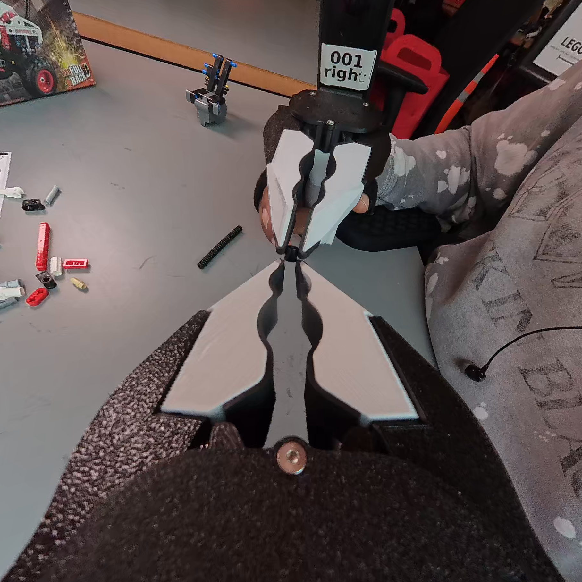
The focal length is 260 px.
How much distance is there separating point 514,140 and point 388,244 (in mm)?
163

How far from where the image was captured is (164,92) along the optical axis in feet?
1.428

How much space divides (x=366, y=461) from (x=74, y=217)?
1.068 ft

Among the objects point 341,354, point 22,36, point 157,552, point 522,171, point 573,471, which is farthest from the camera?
point 22,36

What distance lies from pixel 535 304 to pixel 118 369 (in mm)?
328

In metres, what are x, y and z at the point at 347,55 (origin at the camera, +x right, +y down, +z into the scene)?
(0.040, -0.167, 0.184)

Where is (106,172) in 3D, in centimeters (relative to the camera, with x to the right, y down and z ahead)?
(-21.6, -13.8, 30.0)

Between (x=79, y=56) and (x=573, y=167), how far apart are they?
0.592 m

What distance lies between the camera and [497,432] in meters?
0.200

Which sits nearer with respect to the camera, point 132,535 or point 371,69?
point 132,535

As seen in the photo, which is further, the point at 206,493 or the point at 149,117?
the point at 149,117

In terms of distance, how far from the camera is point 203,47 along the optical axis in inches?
19.74

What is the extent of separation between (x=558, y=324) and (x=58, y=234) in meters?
0.424

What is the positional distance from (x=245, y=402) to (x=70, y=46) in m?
0.534

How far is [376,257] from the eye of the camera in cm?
32.8

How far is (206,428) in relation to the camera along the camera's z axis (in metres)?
0.061

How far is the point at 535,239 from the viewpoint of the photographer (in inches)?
8.67

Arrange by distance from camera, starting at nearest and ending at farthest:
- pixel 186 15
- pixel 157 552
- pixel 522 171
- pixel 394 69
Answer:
pixel 157 552 < pixel 522 171 < pixel 186 15 < pixel 394 69

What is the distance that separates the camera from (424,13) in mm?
3128

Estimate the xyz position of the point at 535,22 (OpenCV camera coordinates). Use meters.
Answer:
(2.213, -2.438, 2.355)

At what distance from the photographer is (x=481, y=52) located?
2.494 ft

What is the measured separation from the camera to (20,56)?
1.011 feet

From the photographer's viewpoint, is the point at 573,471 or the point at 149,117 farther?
the point at 149,117
